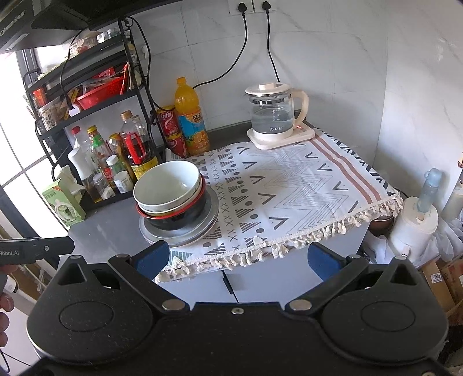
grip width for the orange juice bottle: 0.080 m
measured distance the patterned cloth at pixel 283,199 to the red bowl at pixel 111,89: 0.583 m
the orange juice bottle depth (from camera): 0.656 m
